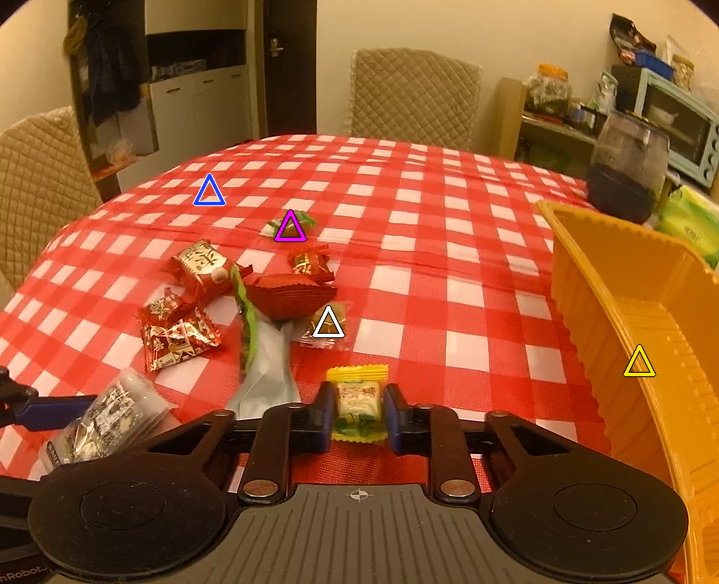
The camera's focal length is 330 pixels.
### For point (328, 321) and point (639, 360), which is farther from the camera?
point (328, 321)

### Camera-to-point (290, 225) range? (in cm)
27.8

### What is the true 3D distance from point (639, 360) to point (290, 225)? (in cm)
26.6

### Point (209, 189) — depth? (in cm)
37.6

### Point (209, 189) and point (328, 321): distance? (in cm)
29.5

